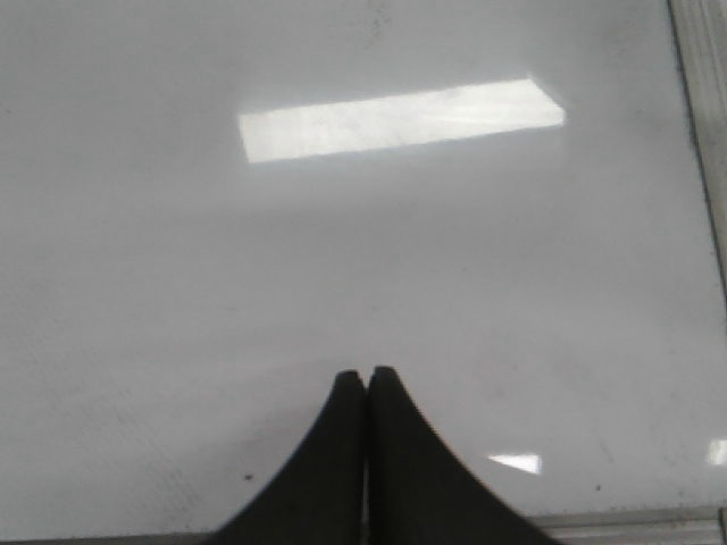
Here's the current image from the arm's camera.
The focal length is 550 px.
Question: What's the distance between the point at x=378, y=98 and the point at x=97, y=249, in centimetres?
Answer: About 8.8 cm

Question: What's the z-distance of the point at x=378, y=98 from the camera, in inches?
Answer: About 6.2 in

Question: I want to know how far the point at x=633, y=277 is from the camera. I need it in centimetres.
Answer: About 14.2 cm

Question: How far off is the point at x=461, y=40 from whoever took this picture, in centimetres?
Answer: About 15.8 cm

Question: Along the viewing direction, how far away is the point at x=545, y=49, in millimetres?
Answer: About 156 mm

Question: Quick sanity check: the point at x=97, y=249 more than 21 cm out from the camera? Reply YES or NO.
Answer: NO

